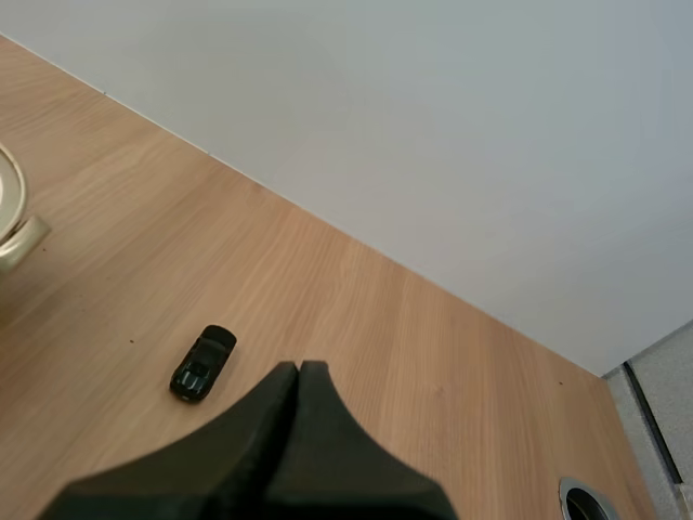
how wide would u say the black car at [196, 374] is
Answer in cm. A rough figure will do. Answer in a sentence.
The black car at [196, 374] is approximately 3 cm in width.

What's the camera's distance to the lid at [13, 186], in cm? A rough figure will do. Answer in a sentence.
The lid at [13, 186] lies at roughly 26 cm from the camera.

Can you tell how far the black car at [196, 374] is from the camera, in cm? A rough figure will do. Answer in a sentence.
The distance from the camera to the black car at [196, 374] is 29 cm.

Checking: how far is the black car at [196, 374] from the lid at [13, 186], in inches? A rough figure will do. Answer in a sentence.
The distance of the black car at [196, 374] from the lid at [13, 186] is about 7 in.

